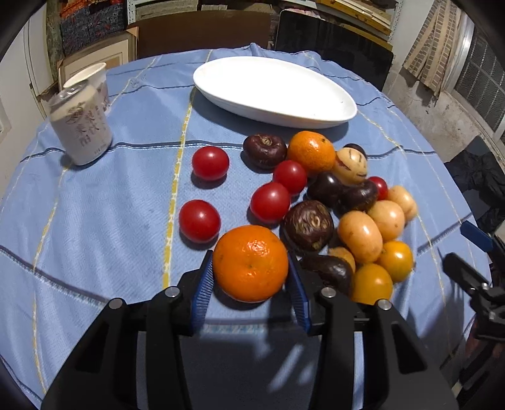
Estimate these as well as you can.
### Tell me if the big orange at (x=249, y=258) is wider than 2 centimeters. Yes or no?
yes

### Given the big orange at (x=249, y=258) and the white oval plate, return the one farther from the camera.
the white oval plate

### the depth at the dark wrinkled fruit at (x=265, y=151)?
16.9 centimeters

